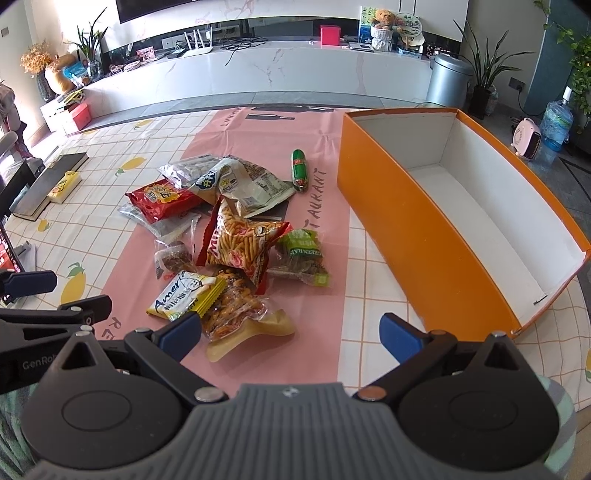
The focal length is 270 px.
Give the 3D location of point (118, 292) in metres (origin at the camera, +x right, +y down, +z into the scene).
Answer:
(-0.207, 0.053, 0.284)

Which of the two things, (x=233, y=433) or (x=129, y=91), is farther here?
(x=129, y=91)

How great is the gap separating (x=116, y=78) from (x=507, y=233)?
7.281 ft

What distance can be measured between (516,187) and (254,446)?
0.406 meters

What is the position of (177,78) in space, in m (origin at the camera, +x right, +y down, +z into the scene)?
(-0.742, -1.108, 1.441)

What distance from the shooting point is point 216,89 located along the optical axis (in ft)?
4.980

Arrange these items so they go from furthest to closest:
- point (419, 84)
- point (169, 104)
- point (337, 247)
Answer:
1. point (169, 104)
2. point (419, 84)
3. point (337, 247)

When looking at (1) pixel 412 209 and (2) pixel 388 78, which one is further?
(2) pixel 388 78

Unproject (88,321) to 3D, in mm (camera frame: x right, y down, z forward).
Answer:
(-119, 43, 127)

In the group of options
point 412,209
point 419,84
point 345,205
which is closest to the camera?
point 412,209

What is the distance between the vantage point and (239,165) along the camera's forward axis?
332 mm

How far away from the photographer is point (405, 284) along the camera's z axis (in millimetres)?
273

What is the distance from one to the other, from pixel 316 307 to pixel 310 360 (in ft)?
0.181

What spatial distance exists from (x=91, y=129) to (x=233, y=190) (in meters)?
1.995

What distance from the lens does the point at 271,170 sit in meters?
0.404

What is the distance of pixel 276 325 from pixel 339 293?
0.076 meters

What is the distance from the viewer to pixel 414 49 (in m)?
1.283

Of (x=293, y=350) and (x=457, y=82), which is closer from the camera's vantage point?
(x=293, y=350)

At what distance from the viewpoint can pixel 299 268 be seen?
0.269 meters

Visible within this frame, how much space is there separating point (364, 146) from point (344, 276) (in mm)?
141

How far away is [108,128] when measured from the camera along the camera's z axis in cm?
56.8

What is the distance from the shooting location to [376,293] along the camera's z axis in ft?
0.922

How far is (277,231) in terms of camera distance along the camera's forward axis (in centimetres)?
26.0
